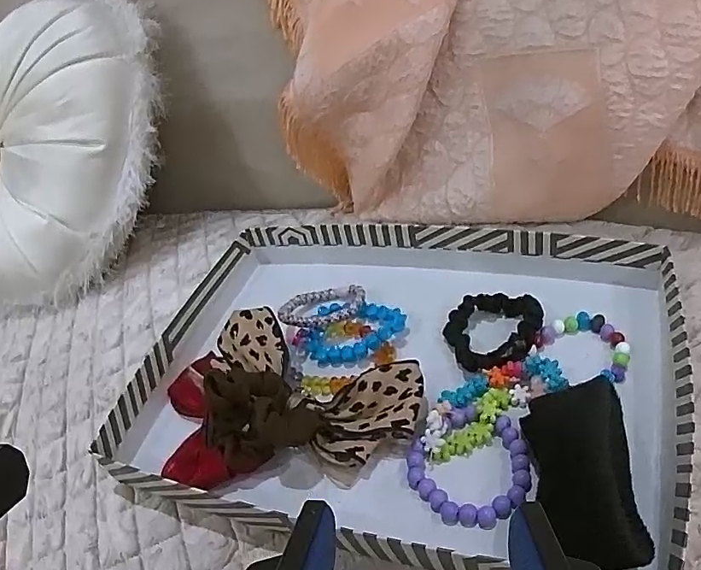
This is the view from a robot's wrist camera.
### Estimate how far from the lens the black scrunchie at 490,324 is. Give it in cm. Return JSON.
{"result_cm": 33.3}

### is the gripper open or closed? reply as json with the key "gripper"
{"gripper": "open"}

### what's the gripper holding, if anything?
it isn't holding anything.

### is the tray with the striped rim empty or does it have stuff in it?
has stuff in it

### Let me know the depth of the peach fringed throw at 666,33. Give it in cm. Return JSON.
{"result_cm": 28.4}

